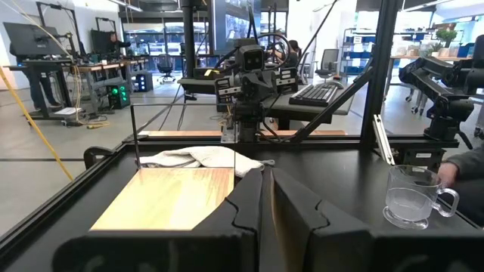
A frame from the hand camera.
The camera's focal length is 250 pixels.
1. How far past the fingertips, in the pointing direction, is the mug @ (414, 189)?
Around 24.2 centimeters.
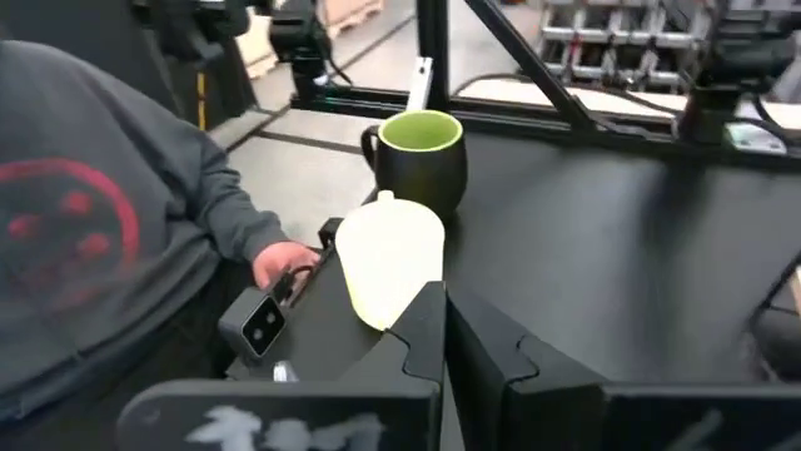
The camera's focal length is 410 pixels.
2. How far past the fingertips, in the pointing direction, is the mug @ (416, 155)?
Around 26.9 centimeters.
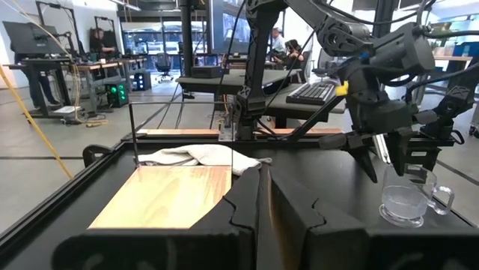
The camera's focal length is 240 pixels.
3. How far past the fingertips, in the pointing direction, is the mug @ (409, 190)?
Around 24.6 centimeters.
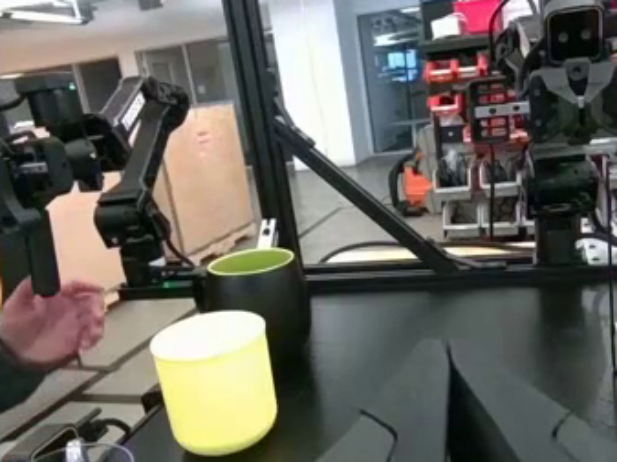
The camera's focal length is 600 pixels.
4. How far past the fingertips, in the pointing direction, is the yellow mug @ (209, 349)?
Around 28.0 centimeters.
